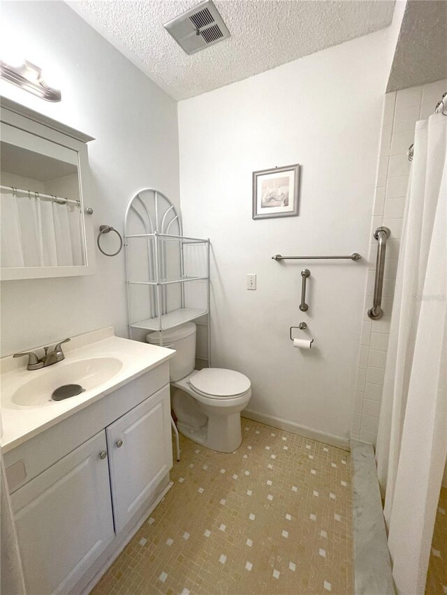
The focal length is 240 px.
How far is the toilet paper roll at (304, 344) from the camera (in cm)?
158.3
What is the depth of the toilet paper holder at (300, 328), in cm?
162.6
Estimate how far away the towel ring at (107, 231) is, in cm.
137.9
